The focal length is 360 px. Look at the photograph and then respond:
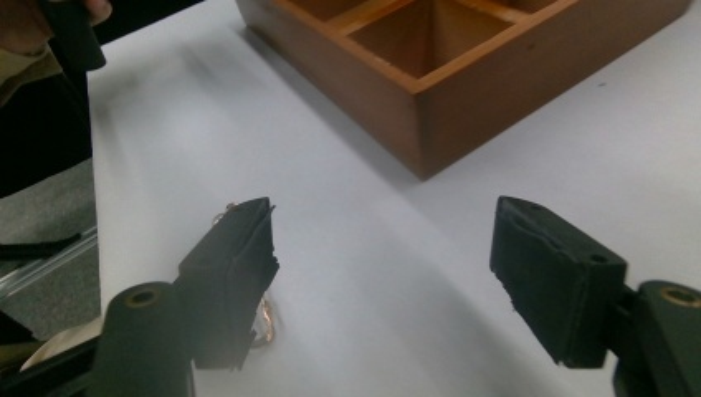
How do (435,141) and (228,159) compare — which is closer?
(435,141)

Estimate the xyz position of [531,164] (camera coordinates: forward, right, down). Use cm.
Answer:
(16.4, 8.3, -1.5)

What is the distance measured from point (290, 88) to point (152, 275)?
14.9 centimetres

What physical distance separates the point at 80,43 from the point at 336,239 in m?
0.249

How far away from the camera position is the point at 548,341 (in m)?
0.075

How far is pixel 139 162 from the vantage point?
0.786 ft

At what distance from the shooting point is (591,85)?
0.187 meters

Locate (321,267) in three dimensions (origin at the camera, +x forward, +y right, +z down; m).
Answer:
(0.156, -0.012, 0.030)

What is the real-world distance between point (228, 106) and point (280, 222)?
12.3 centimetres

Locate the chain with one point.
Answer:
[265, 318]

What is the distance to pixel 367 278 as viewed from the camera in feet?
0.483

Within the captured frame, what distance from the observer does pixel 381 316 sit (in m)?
0.136

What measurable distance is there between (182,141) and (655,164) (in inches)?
10.26

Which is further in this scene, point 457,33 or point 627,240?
point 457,33

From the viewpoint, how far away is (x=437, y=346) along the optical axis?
12.5 centimetres

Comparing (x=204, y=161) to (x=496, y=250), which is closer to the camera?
(x=496, y=250)

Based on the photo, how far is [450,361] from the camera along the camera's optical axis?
0.121 m

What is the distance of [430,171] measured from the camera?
16.9cm
